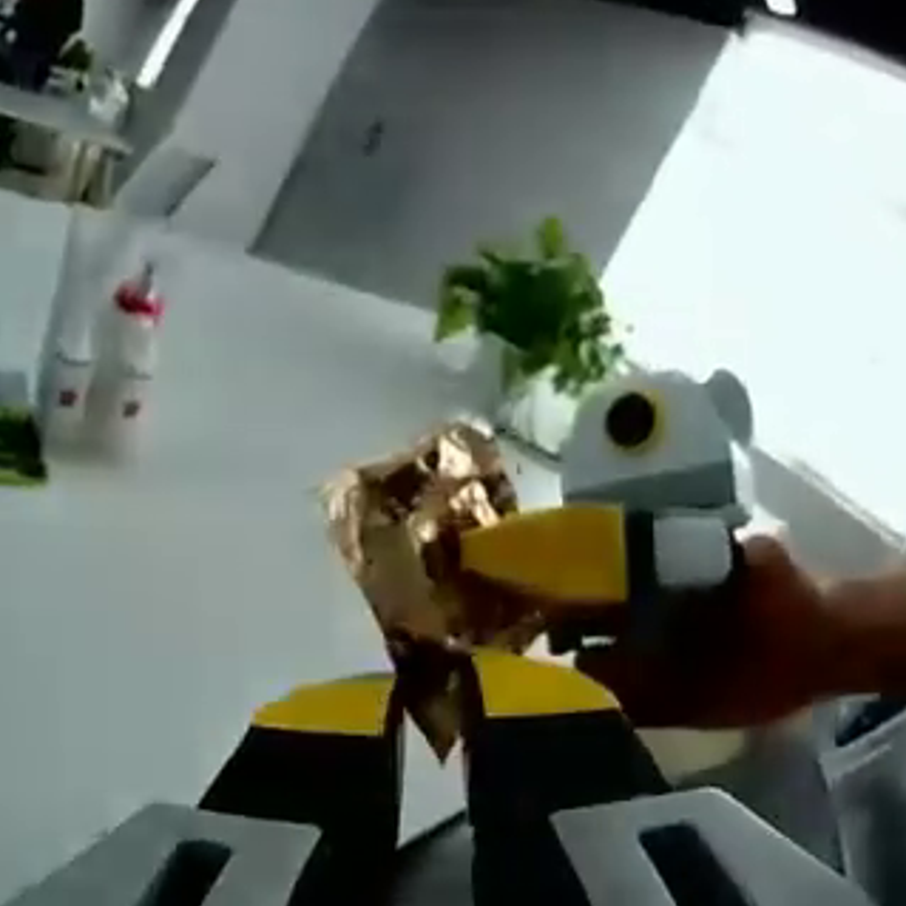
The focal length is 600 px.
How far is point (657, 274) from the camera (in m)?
2.522
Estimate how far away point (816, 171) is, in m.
2.093
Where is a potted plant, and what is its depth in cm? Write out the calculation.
Location: (535, 310)
Edge pixels: (485, 370), (601, 288)
Size in pixels = √((601 - 485)² + (370 - 288)²) = 142 px
Real size ≈ 28.6 cm
Distance = focal length × real size / size in pixels = 600 × 28.6 / 142 = 120.8 cm
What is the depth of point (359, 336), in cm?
118.6
